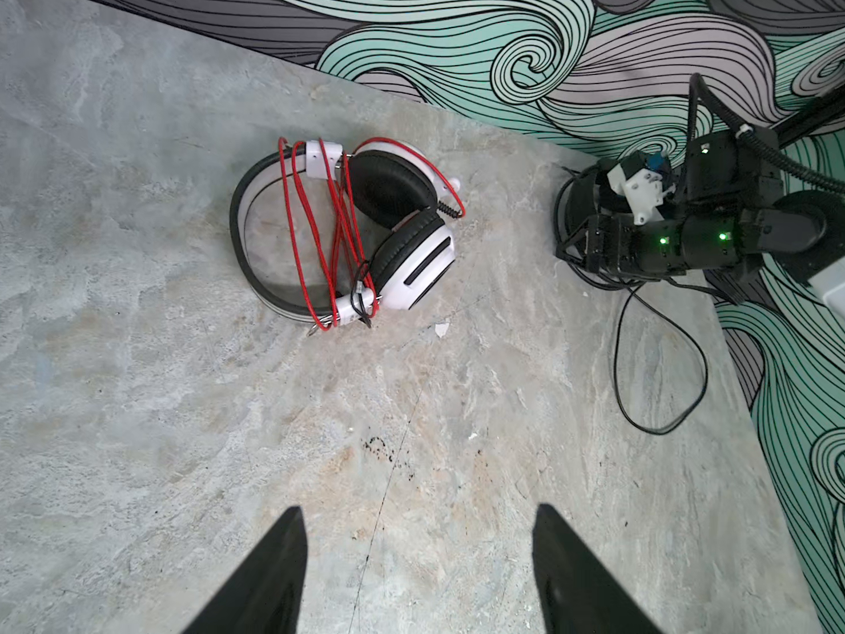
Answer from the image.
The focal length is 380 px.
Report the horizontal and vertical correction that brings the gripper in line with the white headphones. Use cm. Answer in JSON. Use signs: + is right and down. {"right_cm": -1.5, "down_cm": -1.2}
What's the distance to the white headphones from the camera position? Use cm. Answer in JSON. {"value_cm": 37.4}
